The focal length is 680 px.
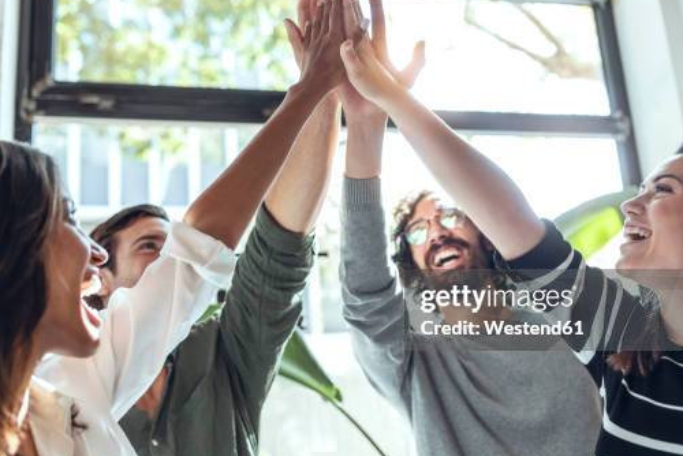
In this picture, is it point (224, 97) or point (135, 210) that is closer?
point (135, 210)

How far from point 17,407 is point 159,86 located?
3.28 ft

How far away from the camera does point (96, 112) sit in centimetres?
144

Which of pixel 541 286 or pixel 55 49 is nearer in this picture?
pixel 541 286

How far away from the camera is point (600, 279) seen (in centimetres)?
93

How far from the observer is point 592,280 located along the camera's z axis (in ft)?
3.01

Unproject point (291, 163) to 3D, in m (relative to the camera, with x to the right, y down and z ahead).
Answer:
(-0.07, -0.10, 1.01)

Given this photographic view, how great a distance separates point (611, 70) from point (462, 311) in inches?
38.4

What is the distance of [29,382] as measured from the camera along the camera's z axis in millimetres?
652

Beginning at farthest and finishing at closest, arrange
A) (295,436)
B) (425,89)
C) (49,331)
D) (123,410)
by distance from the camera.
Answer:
(425,89), (295,436), (123,410), (49,331)

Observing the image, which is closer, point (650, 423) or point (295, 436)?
point (650, 423)

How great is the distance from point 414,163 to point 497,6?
539 millimetres

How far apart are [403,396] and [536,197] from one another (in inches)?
30.7

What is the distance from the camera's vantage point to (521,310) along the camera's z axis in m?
1.16

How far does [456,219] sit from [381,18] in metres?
0.39

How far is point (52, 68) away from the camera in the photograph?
4.75 ft

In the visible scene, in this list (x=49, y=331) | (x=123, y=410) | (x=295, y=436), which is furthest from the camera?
(x=295, y=436)

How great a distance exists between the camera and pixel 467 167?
873 millimetres

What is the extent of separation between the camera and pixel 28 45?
4.71 feet

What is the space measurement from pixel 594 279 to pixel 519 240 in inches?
5.7

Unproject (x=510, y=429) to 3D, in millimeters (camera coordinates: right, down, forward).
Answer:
(256, 306, 1037)

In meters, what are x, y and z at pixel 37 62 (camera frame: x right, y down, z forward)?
(-0.65, -0.36, 1.43)

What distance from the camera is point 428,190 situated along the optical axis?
1.35 meters
